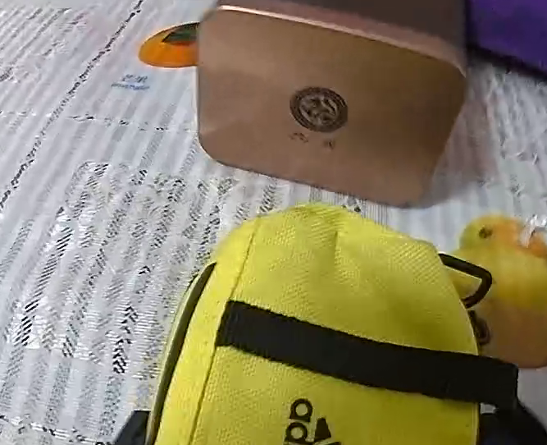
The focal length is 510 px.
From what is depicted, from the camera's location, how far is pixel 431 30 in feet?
0.44

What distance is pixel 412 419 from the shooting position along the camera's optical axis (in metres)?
0.09

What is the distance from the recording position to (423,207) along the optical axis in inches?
6.92

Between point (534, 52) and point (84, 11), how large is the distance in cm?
24.2

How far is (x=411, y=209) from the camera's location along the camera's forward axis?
0.17 meters

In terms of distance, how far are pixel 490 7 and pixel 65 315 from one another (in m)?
0.23

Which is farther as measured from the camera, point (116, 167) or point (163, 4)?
point (163, 4)

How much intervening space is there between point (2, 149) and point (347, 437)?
6.69 inches

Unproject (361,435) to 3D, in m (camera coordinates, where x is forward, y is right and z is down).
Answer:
(0.089, 0.016, 0.040)

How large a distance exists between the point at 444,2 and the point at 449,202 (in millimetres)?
73

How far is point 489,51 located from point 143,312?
8.81 inches

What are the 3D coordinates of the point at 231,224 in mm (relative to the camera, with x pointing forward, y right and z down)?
(163, -13, 1)

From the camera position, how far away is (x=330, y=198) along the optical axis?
0.574 feet

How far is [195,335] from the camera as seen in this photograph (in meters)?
0.10

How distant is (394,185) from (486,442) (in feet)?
0.32

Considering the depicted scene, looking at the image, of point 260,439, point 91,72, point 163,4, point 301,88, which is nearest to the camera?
point 260,439

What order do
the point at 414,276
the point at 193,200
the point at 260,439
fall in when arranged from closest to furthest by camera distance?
1. the point at 260,439
2. the point at 414,276
3. the point at 193,200

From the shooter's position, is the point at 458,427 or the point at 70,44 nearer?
the point at 458,427

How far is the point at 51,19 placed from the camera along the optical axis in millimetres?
249

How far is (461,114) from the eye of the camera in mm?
214

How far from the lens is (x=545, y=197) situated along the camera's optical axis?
187 mm

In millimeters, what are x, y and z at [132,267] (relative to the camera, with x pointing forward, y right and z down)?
(150, -43, 13)

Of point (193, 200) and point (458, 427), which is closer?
point (458, 427)
